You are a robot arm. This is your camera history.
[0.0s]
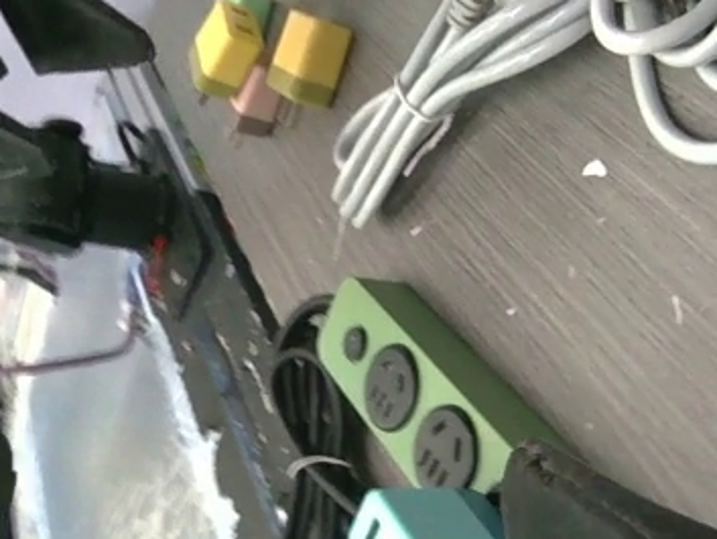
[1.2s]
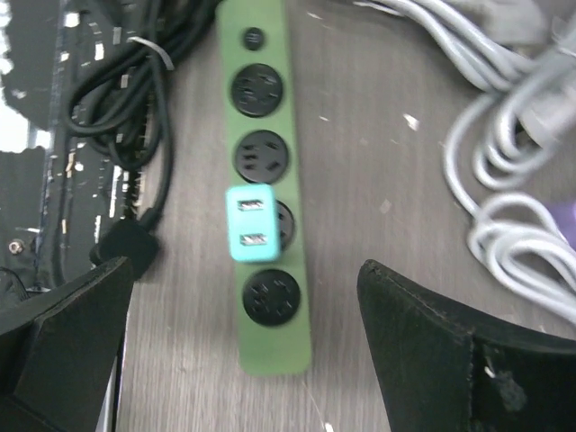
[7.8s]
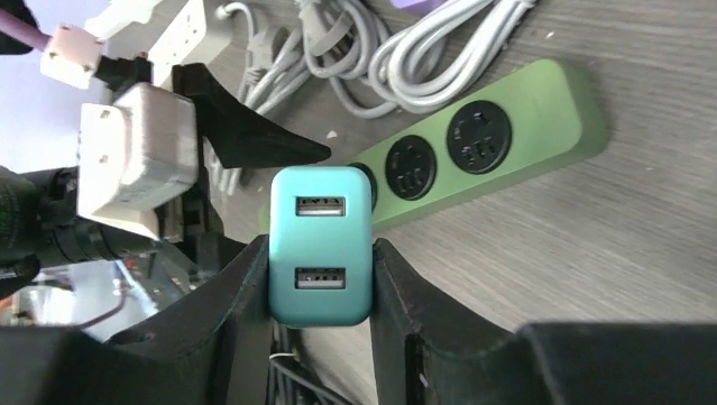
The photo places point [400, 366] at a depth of 86 mm.
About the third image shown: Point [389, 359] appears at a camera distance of 105 mm.
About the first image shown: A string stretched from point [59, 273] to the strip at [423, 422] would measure 770 mm.
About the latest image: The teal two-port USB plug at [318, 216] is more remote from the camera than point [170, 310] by 32 mm.
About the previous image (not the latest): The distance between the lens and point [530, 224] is 288 mm.
